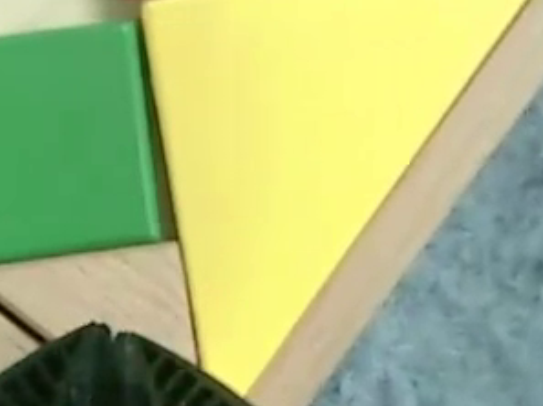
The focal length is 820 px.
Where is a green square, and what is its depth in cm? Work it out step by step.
Location: (33, 119)
Edges: (23, 35), (50, 254)
Apparent size = √((50 − 23)² + (254 − 35)²) = 221 px
Real size ≈ 3.4 cm
Distance = focal length × real size / apparent size = 820 × 3.4 / 221 = 12.6 cm
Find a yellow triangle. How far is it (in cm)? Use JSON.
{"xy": [302, 85], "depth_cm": 12.8}
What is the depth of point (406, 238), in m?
0.13
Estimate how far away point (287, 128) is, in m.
0.13
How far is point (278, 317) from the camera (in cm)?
12.8
